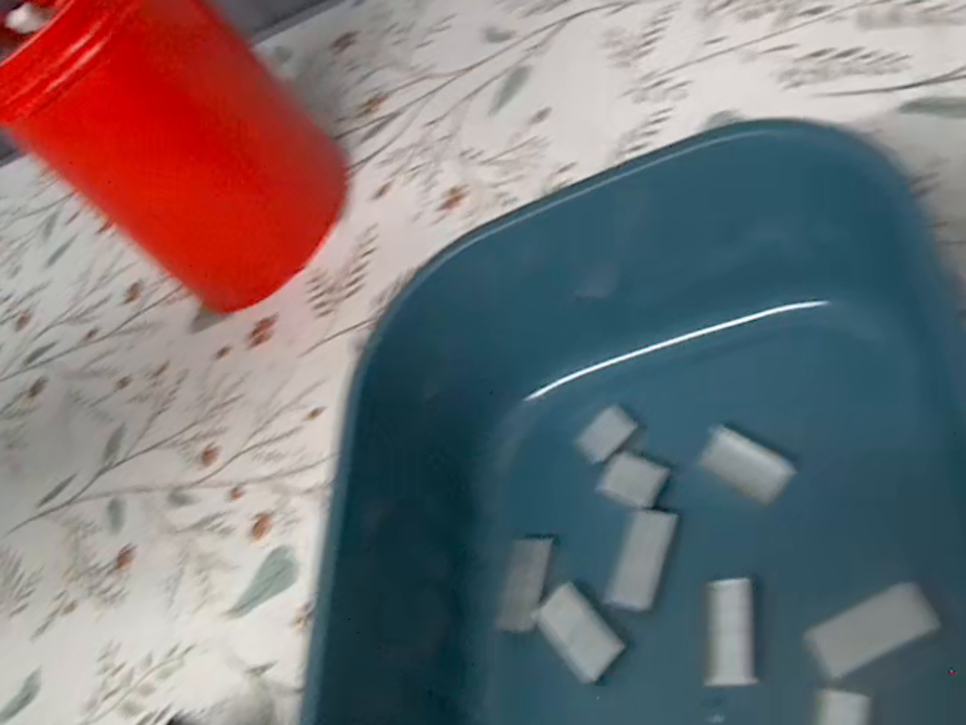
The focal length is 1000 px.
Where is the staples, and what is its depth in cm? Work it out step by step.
Position in the image: (869, 631)
Endpoints: (818, 657), (924, 602)
Size in pixels = sqrt((924 - 818)**2 + (657 - 602)**2) = 119 px
Physical size ~ 2.7 cm
Distance from the camera = focal length * physical size / size in pixels = 1000 * 2.7 / 119 = 22.7 cm
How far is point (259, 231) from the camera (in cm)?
45.9
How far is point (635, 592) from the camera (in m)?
0.28
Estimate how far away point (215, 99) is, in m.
0.43
